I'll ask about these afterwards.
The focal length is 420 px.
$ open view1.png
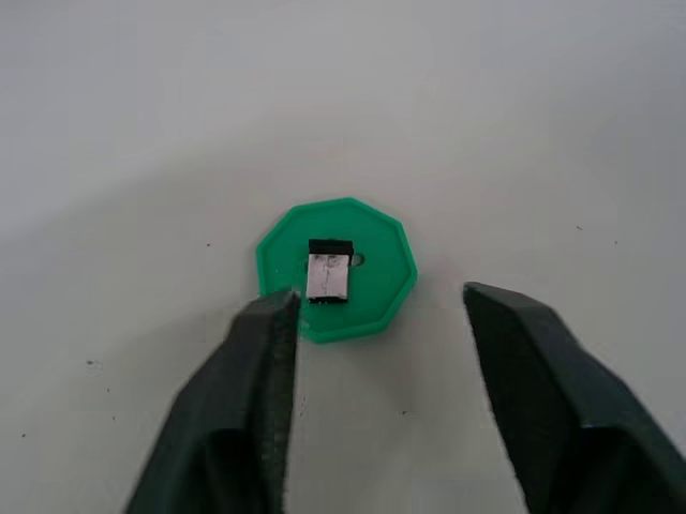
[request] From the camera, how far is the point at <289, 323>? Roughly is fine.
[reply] Around 8 cm
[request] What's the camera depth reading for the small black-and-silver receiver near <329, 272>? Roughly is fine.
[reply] Around 13 cm
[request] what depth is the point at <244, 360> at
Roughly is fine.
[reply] Around 7 cm
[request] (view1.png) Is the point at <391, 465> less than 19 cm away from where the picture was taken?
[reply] Yep
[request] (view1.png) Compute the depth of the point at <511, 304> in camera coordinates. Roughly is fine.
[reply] Around 8 cm
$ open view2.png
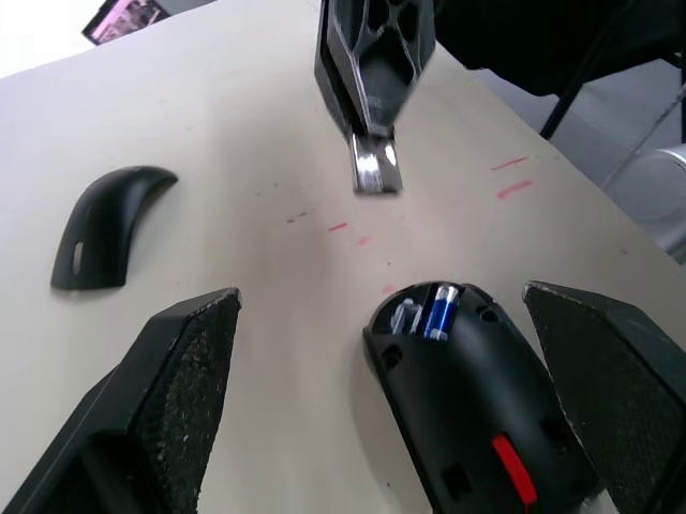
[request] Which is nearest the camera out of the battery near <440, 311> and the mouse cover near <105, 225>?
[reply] The battery
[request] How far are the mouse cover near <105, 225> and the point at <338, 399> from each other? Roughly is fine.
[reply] Around 19 cm
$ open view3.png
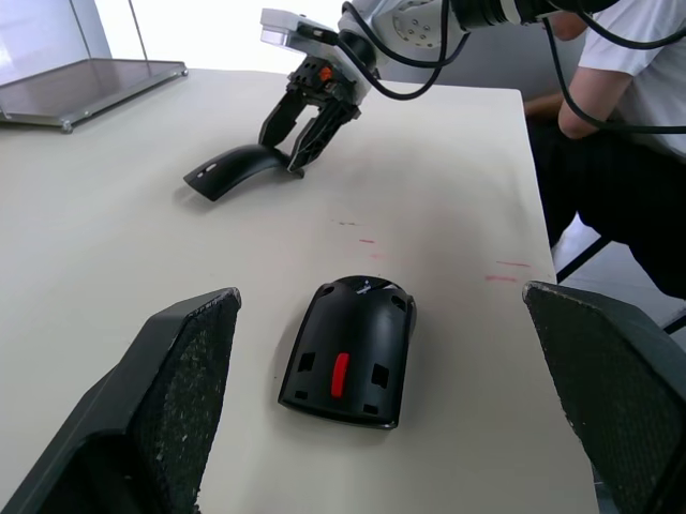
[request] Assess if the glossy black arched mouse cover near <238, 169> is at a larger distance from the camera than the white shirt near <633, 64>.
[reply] Nope
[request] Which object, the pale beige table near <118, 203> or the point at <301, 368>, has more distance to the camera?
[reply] The pale beige table near <118, 203>
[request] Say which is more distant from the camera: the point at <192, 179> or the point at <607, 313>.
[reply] The point at <192, 179>
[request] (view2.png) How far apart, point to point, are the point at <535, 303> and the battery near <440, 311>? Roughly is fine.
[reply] Around 7 cm
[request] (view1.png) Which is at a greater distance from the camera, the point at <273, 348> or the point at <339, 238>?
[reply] The point at <339, 238>
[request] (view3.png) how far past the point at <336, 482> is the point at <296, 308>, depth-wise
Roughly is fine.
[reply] Around 9 cm
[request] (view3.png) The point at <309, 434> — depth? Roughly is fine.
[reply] Around 20 cm
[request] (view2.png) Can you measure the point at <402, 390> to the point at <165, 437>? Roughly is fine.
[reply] Around 11 cm
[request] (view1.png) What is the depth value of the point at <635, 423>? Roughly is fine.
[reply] Around 6 cm
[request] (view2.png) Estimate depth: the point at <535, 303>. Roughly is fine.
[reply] Around 10 cm
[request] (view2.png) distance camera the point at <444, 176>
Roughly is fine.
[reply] Around 25 cm
